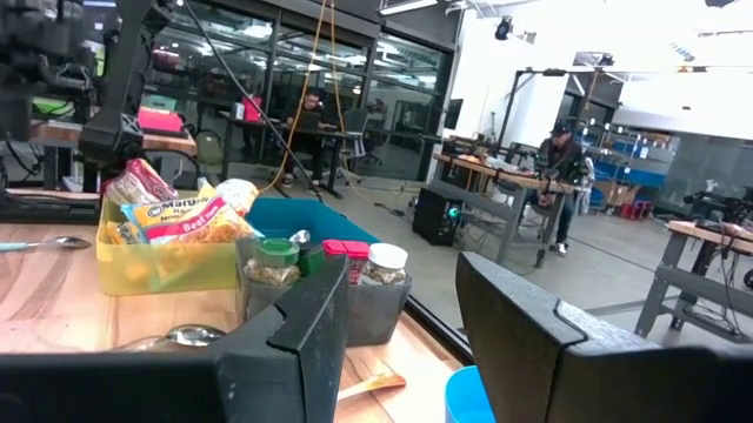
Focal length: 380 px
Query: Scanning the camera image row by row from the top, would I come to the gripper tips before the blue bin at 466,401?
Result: Yes.
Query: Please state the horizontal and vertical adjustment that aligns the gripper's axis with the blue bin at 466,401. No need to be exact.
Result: Shift 7 centimeters to the right and 23 centimeters down.
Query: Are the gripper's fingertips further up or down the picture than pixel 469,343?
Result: The gripper's fingertips are further up in the picture.
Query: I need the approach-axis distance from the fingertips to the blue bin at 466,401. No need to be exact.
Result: 17 centimeters from the fingertips.
